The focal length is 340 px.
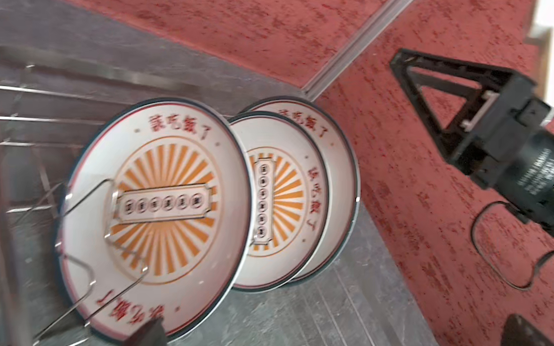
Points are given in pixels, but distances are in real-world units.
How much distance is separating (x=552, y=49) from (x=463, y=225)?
0.570 m

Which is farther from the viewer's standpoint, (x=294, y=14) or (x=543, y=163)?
(x=294, y=14)

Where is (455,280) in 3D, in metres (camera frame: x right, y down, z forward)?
(0.392, 0.218, 0.702)

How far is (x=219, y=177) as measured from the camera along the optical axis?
286 mm

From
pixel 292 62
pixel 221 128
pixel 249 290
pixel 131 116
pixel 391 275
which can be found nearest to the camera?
pixel 221 128

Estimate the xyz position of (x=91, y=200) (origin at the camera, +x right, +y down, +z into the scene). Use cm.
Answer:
(-15.6, 2.0, 32.7)

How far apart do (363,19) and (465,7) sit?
0.808 feet

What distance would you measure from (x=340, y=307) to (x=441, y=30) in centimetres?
61.3

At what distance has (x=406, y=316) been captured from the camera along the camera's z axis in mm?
633

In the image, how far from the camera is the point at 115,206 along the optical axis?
1.058 ft

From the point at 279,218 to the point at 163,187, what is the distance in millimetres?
124

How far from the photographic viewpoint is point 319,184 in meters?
0.355

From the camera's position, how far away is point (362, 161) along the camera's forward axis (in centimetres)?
86.3

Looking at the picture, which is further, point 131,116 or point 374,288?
point 374,288

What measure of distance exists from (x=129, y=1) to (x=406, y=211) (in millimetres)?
677

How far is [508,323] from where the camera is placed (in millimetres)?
87

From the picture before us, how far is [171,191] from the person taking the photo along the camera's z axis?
0.996ft

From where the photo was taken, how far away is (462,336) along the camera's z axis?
69.2cm

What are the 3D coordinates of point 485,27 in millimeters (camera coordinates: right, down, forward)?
(458, -298, 656)

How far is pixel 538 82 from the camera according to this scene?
212mm

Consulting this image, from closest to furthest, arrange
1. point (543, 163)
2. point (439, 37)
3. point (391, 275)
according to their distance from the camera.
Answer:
point (543, 163)
point (391, 275)
point (439, 37)

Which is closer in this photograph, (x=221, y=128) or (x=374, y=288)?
(x=221, y=128)

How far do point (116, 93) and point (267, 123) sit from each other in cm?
22.0
